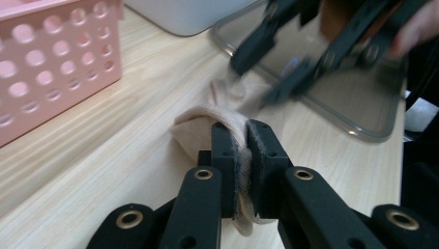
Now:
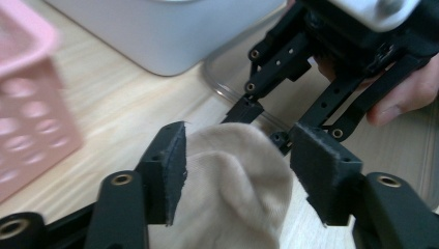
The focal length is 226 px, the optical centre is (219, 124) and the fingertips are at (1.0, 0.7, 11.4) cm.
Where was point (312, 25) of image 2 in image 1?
out of view
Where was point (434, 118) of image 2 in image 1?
[396, 81]
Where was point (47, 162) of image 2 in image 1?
[99, 84]
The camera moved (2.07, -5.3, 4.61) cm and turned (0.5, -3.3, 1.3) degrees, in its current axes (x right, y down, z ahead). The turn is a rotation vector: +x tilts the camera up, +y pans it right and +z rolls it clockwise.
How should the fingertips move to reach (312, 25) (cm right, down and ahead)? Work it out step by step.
In image 1: out of view, so can't triangulate
Depth ≈ 13.0 cm
Right of the camera = (x - centre x) · depth / focal length = (312 - 219) · 13.0 / 226 = 5.3 cm
Down from the camera = (y - centre y) · depth / focal length = (25 - 124) · 13.0 / 226 = -5.7 cm
Offset = (right, down, depth) - fingertips = (5.3, -5.7, 13.0) - (1.0, 0.7, 11.4) = (4.3, -6.4, 1.6) cm
Would the fingertips close on that exact spot? no
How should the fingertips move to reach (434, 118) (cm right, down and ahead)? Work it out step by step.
In image 1: (396, 81)
Lens distortion: small
Without the rotation = (396, 81) rotated by (-0.5, 3.3, -1.3) degrees = (417, 77)
Shift in y = 77 - 118 = -41 px
Pixels from centre = 77 - 124 = -47 px
Depth = (focal length · move down - pixels from centre · move ahead) / shift = (226 · (-5.3) - (-47) · 4.61) / (-41) = (-1197.8 - (-216.67)) / (-41) = -981.13 / (-41) = 23.9 cm
Right of the camera ≈ 23.0 cm
Down from the camera ≈ -0.6 cm
Offset = (right, down, depth) - fingertips = (23.0, -0.6, 23.9) - (1.0, 0.7, 11.4) = (22.0, -1.3, 12.5) cm
Would the fingertips close on that exact spot? no
